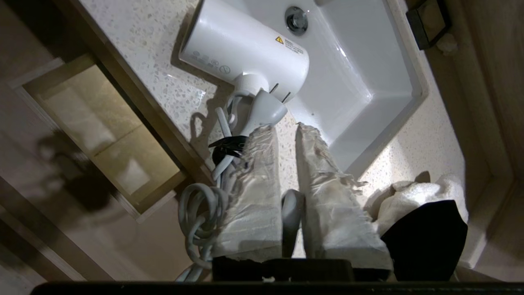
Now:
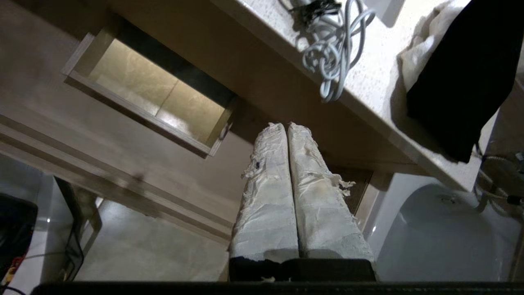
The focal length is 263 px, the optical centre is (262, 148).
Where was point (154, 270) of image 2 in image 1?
out of view
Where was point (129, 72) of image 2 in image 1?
[101, 94]
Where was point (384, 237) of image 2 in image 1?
out of view
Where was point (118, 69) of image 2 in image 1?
[91, 88]
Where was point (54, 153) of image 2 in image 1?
out of view
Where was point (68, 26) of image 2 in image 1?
[47, 38]
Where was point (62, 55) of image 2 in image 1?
[24, 62]
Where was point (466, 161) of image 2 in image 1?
out of view
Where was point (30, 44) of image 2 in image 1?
out of view
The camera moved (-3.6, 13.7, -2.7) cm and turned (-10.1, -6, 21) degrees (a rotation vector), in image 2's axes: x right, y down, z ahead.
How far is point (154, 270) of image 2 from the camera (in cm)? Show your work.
Same point in image 1: out of view, so can't triangulate
Depth by eye ≈ 102.6 cm
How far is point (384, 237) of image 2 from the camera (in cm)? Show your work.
Same point in image 1: out of view, so can't triangulate
Depth by eye ≈ 71.4 cm
